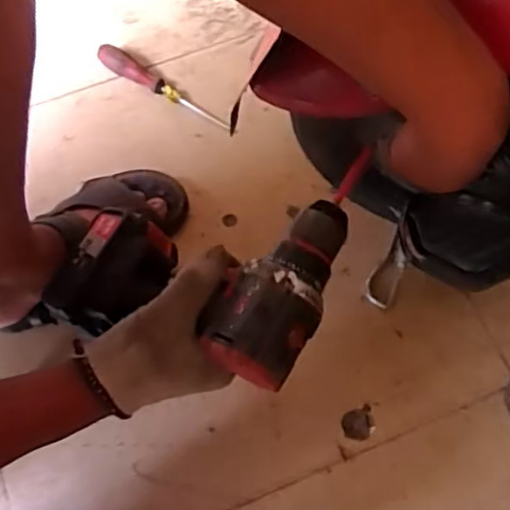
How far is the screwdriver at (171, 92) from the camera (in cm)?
86.0
